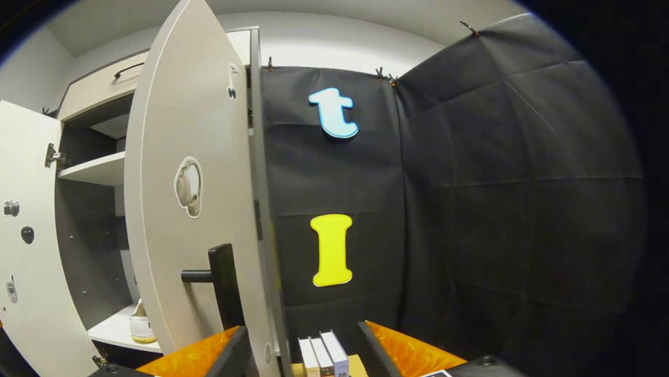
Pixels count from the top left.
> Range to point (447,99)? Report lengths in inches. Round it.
around 33 in
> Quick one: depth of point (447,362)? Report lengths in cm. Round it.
around 7 cm
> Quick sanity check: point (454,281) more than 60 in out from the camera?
nope
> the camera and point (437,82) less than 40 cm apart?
nope
